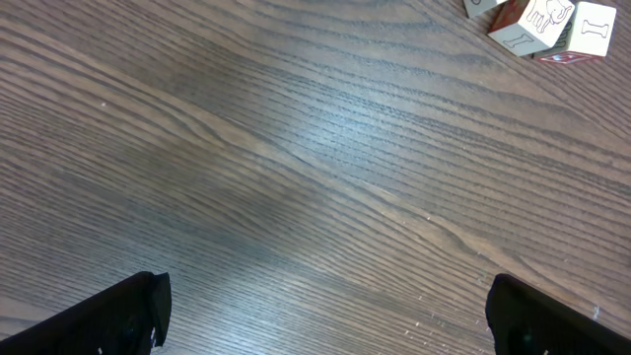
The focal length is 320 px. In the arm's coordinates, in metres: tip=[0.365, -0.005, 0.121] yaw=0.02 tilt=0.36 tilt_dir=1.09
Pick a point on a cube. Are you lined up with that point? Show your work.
Cube: at (526, 29)
Spot straight below the gripper: (282, 200)
Error right in the picture ≈ 0.152 m
Error up in the picture ≈ 0.112 m
Picture right, in the arm's axes = (cos(yaw), sin(yaw)) = (cos(0.02), sin(0.02)) = (1.000, 0.020)
Picture up, in the arm's axes = (-sin(yaw), cos(yaw)) = (-0.020, 1.000)
Move = error right * picture right + error up * picture up = 0.152 * (1.000, 0.020) + 0.112 * (-0.020, 1.000) = (0.150, 0.115) m
New position = tip + move = (0.365, -0.005) + (0.150, 0.115) = (0.515, 0.110) m
Distance to move = sqrt(0.150^2 + 0.115^2) = 0.189 m
Lined up (within 0.02 m)? 0.189 >= 0.02, so no
